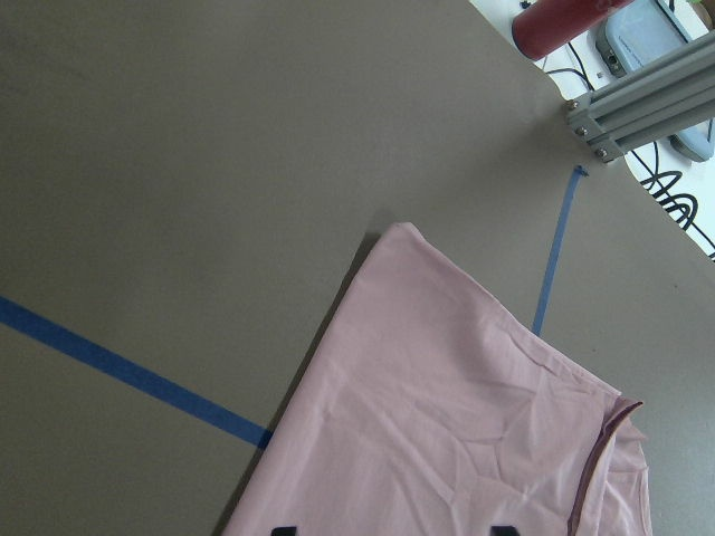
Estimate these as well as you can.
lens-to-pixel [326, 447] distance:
29.4 cm
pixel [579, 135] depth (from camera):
49.0 cm
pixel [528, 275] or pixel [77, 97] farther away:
pixel [528, 275]
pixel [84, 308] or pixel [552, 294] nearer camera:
pixel [84, 308]
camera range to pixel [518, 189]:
43.6 cm
